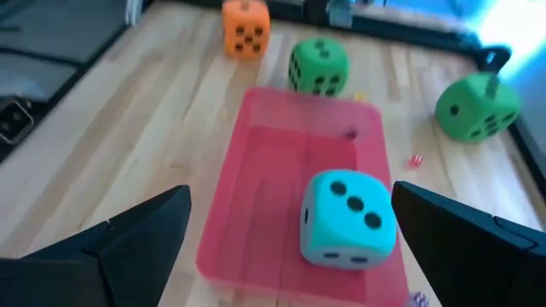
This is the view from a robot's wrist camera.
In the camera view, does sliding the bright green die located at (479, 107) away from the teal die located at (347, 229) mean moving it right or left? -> right
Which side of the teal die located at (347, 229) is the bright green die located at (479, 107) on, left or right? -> right
